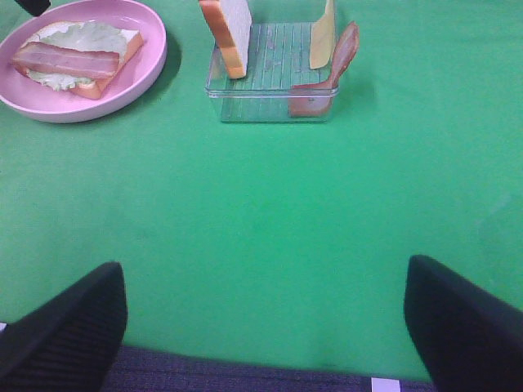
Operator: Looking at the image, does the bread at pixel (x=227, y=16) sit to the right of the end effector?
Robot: no
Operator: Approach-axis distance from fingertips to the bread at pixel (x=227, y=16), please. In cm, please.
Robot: ~35.0 cm
